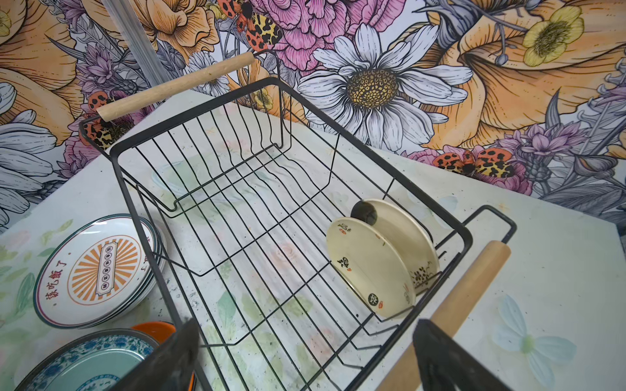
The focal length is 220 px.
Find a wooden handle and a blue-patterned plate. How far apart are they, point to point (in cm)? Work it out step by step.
Wooden handle: pixel (125, 106), depth ≈ 31.9 cm
Blue-patterned plate: pixel (88, 365), depth ≈ 29.5 cm
Gap across the image ≈ 33.8 cm
Depth gap = 31.9 - 29.5 = 2.4 cm
Total distance = sqrt(gap across the image^2 + depth gap^2) = sqrt(33.8^2 + 2.4^2) = 33.9 cm
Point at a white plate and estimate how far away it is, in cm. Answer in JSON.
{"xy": [75, 297], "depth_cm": 34.7}
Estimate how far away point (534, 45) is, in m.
0.316
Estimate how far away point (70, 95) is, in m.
0.519
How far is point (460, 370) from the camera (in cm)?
6.4
